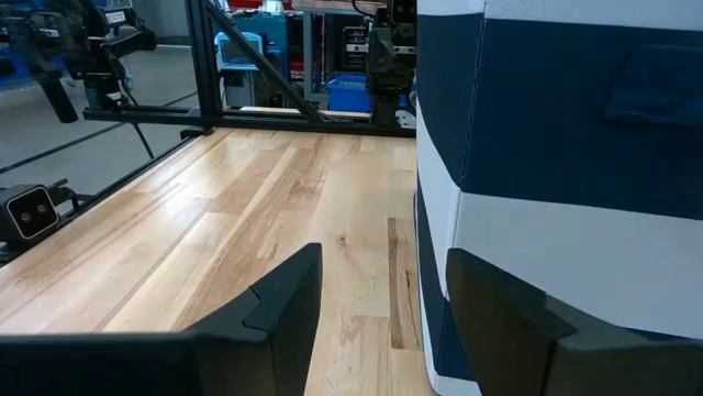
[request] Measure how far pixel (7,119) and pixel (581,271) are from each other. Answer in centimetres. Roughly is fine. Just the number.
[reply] 439
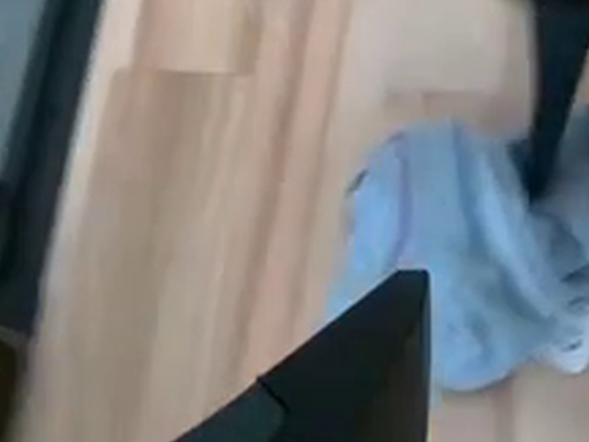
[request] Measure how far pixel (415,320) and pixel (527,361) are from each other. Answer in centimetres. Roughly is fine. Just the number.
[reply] 18
